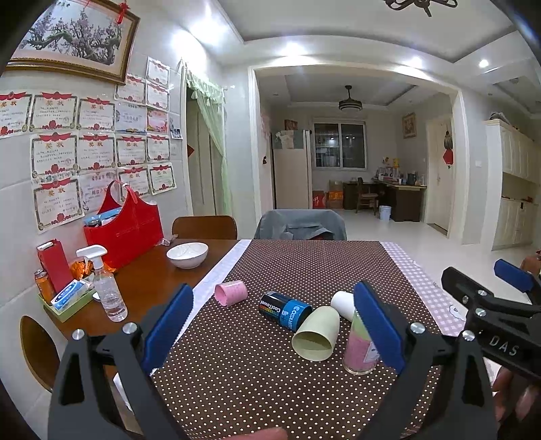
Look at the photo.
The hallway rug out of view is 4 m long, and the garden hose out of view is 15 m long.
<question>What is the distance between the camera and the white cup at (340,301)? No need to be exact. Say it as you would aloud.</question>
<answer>Four hundred thirteen millimetres.</answer>
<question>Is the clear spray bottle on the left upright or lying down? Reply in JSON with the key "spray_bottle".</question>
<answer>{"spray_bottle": "upright"}</answer>
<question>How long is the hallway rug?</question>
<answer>4 m</answer>
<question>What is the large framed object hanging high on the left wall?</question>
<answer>It is a picture of a tree in a wooden frame.</answer>
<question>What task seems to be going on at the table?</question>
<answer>picking up or sorting cups</answer>
